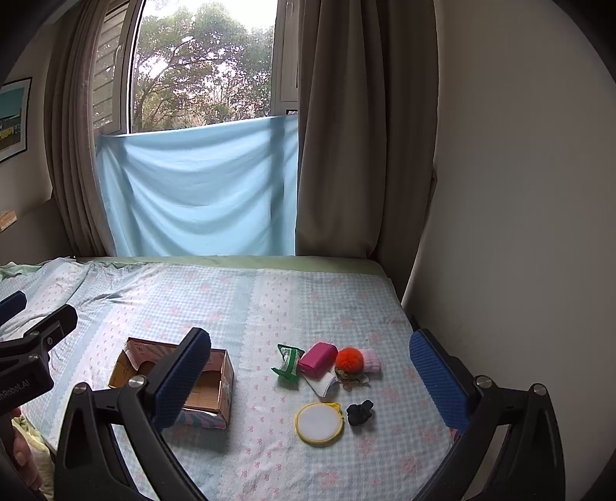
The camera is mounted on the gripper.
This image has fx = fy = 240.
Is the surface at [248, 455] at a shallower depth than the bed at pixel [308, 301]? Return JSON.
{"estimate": true}
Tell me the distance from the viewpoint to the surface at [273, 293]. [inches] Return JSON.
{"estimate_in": 30.9}
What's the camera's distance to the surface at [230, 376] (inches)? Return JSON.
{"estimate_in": 19.3}
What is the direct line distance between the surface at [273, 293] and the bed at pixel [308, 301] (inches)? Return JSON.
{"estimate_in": 4.7}
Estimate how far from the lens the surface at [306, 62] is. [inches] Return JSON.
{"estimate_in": 24.5}
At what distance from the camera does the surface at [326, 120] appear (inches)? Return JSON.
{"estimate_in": 28.7}
